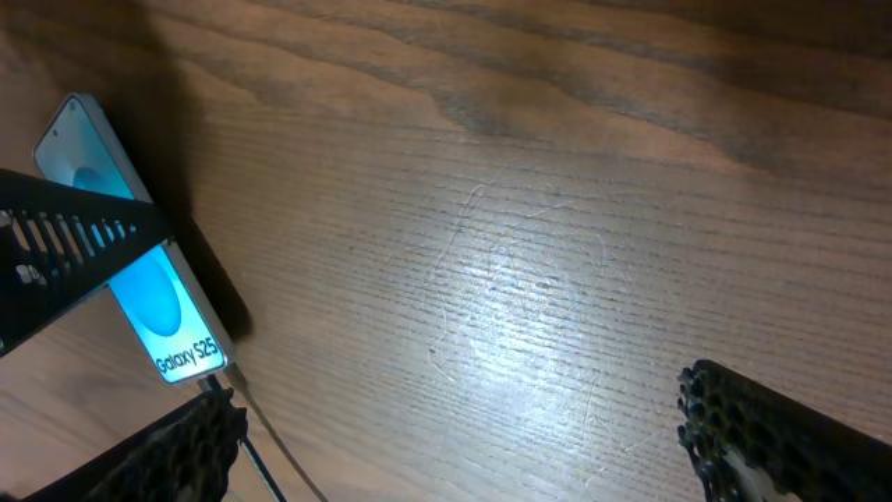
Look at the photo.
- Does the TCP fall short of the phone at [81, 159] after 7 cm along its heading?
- Yep.
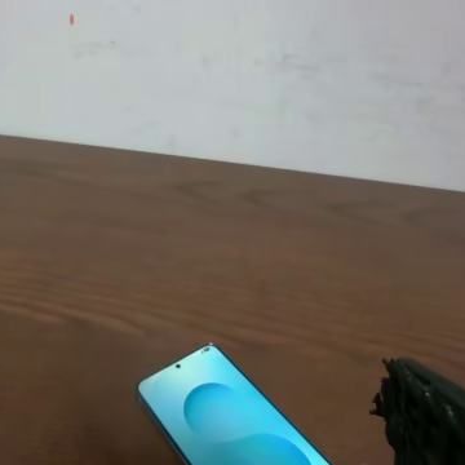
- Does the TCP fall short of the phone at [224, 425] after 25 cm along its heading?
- Nope.
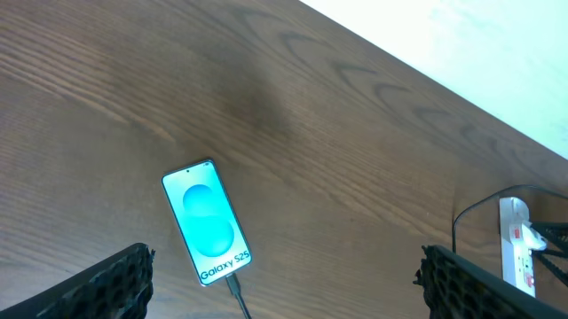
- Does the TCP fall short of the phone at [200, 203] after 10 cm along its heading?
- Yep.
